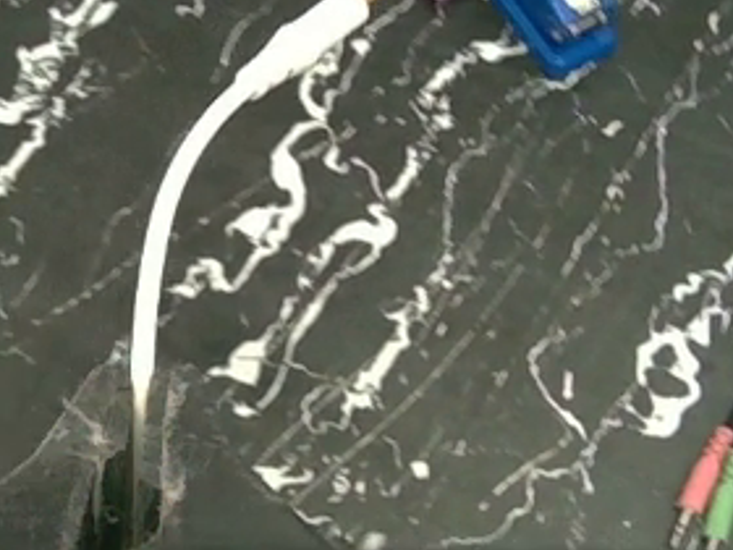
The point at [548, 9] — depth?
48.0 centimetres
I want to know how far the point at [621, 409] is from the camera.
44.3 centimetres
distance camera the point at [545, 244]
47.1 centimetres
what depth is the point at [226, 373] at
45.5 centimetres
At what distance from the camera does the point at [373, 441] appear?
44.2 centimetres
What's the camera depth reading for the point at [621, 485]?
43.2 centimetres
